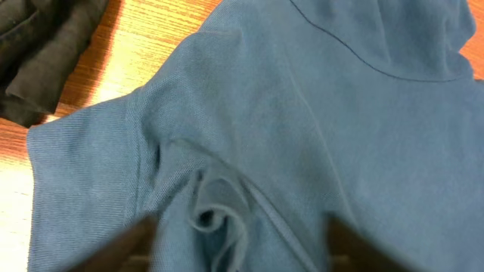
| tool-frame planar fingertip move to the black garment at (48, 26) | Left 4.8in, up 2.6in. |
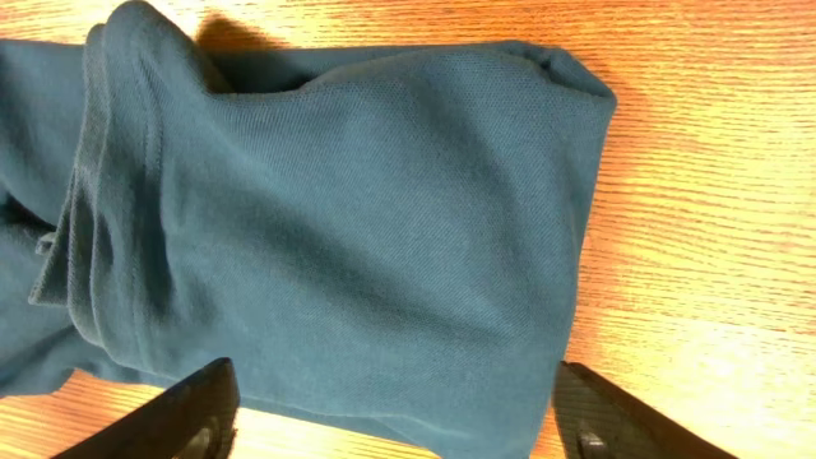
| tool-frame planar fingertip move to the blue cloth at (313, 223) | Left 1.5in, up 0.0in. |
